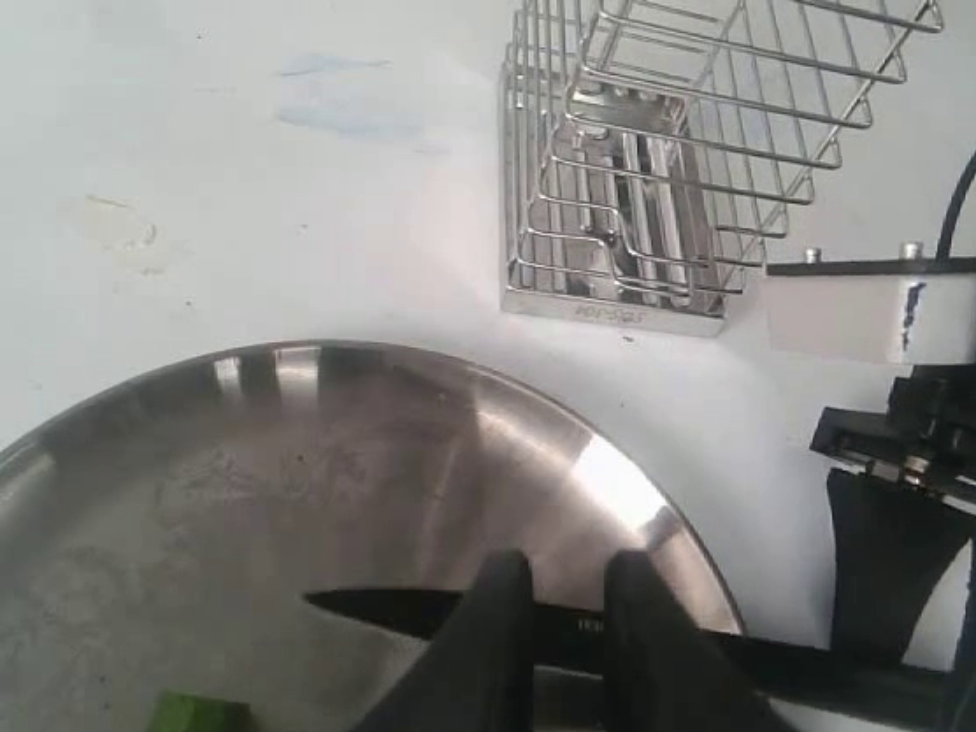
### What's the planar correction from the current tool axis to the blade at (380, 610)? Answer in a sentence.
The sideways and vertical offset from the gripper's axis to the blade at (380, 610) is 0.059 m to the left and 0.093 m down.

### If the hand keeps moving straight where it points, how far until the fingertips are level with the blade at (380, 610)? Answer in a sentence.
Along where the gripper points, the separation between its tips and the blade at (380, 610) is 0.133 m.

